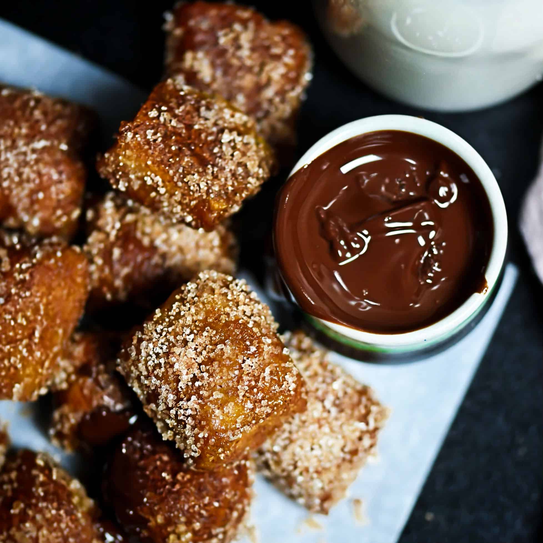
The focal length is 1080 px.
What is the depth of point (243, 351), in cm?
31.2
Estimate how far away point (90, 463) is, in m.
0.365
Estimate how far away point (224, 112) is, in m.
0.323
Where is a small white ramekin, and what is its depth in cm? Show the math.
Position in the image: (494, 258)
Edge pixels: (417, 118), (424, 349)
Size in pixels = √((424 - 417)² + (349 - 118)²) = 231 px
Physical size ≈ 6.5 cm
Depth = focal length × physical size / size in pixels = 1080 × 6.5 / 231 = 30.4 cm
